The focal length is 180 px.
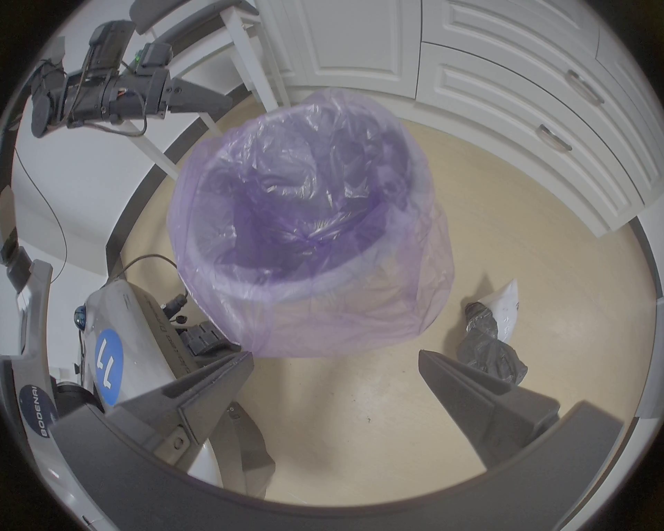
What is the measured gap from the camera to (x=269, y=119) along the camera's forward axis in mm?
175

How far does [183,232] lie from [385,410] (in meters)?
0.39

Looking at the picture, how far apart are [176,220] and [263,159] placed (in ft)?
0.42

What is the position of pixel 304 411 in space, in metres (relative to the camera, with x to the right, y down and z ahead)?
(-0.053, 0.278, 0.284)

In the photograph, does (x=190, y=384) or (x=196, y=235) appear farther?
(x=196, y=235)

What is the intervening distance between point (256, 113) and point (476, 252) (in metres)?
1.01

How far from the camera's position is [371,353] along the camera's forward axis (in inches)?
11.74

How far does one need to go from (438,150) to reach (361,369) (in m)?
0.58

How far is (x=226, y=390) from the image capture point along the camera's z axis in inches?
2.43

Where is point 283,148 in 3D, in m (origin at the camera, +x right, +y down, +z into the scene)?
(-0.062, -0.151, 0.200)

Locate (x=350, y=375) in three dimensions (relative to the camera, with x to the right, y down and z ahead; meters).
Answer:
(0.034, 0.197, 0.292)

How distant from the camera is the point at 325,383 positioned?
294 millimetres

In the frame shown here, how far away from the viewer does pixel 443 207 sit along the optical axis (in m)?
0.35

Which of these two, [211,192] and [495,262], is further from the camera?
[495,262]

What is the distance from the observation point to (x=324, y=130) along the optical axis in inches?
7.37

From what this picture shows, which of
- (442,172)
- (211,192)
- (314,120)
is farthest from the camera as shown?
(442,172)

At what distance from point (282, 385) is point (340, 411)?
121 mm

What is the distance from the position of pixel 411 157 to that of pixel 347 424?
40.5cm

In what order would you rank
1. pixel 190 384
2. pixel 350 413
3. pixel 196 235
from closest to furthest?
pixel 190 384, pixel 196 235, pixel 350 413

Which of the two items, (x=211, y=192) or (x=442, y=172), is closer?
(x=211, y=192)

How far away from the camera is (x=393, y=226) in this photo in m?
0.10

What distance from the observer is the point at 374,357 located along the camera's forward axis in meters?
0.29

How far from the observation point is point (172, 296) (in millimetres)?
411
